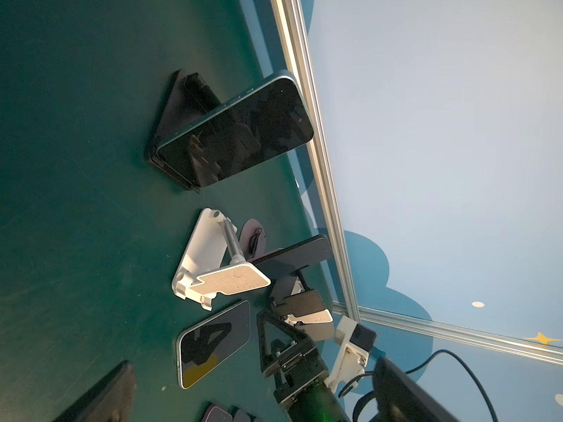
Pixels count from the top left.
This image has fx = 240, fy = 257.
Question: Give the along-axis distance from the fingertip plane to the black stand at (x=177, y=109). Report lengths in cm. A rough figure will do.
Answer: roughly 23 cm

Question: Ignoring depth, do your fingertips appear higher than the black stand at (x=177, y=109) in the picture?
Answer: no

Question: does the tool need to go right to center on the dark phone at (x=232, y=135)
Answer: no

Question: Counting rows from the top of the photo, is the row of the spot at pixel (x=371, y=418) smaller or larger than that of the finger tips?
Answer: larger

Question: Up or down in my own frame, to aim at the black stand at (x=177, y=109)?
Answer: up

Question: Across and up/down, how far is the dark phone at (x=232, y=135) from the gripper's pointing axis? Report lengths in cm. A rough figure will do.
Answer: 2 cm left; 6 cm up

